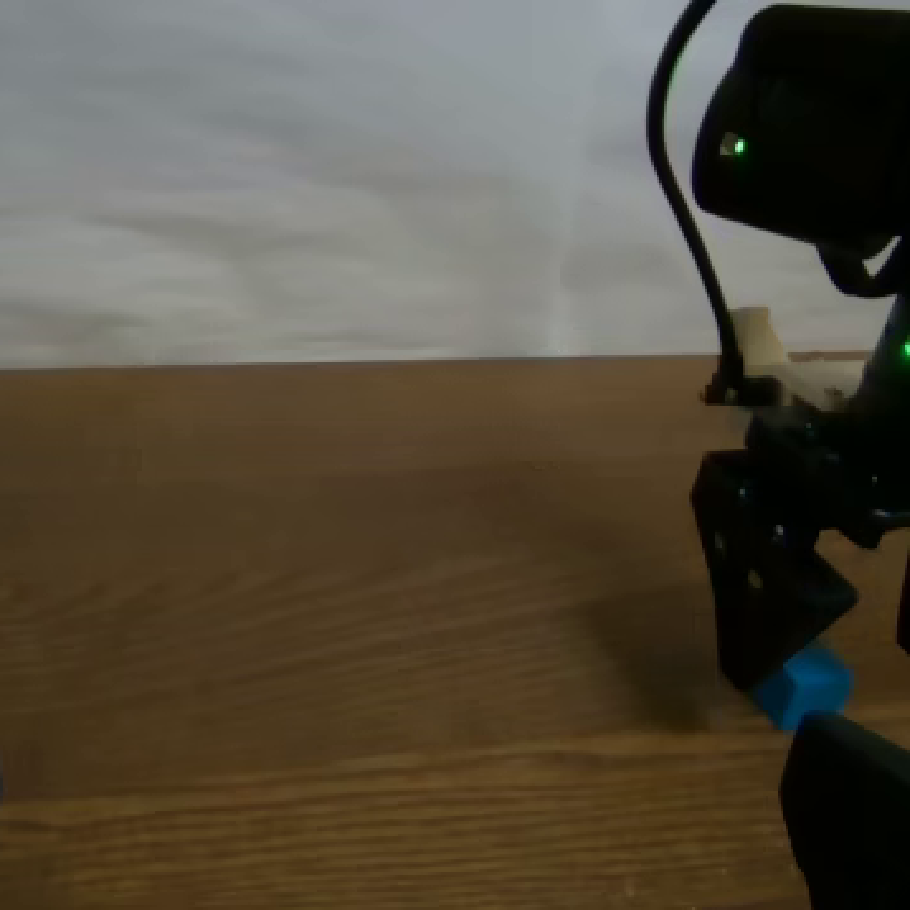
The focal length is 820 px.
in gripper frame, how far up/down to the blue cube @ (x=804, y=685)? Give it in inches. 6.1 inches down
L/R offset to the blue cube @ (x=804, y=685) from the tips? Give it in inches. 6.3 inches right
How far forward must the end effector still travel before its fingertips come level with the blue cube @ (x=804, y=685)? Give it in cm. 19.4 centimetres
